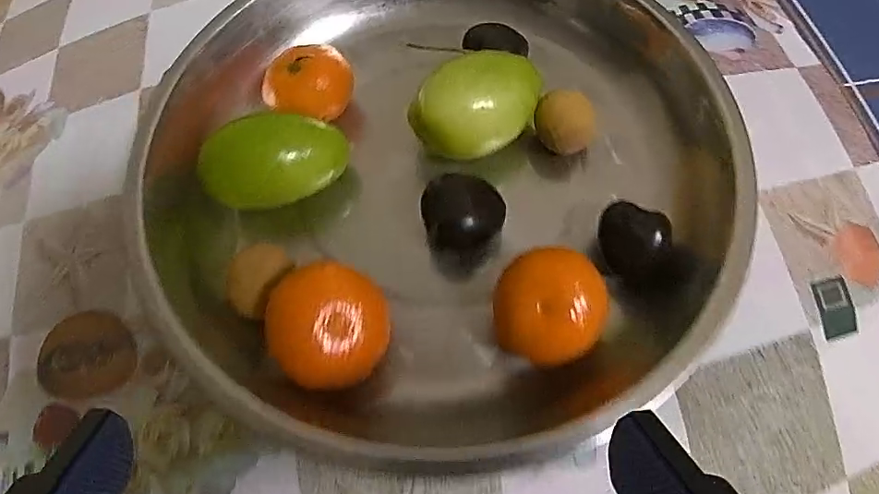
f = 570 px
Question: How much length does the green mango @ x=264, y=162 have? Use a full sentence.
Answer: The longest measurement of the green mango @ x=264, y=162 is around 58 millimetres.

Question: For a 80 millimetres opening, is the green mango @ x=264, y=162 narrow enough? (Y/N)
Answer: Y

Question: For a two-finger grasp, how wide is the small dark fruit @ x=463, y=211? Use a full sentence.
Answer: A gripper closing on the small dark fruit @ x=463, y=211 needs an opening of about 29 millimetres.

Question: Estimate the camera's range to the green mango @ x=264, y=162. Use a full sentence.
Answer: The photo places the green mango @ x=264, y=162 at a depth of 203 millimetres.

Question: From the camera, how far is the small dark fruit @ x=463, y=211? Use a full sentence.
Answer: In camera coordinates, the small dark fruit @ x=463, y=211 has a depth of 187 millimetres.

